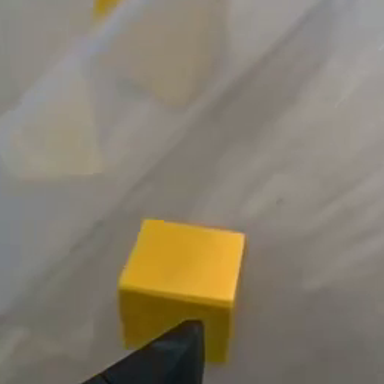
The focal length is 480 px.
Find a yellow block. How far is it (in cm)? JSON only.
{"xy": [183, 284], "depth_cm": 11.9}
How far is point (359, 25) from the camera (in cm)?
14.7
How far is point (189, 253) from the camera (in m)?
0.12
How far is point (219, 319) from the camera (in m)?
0.12
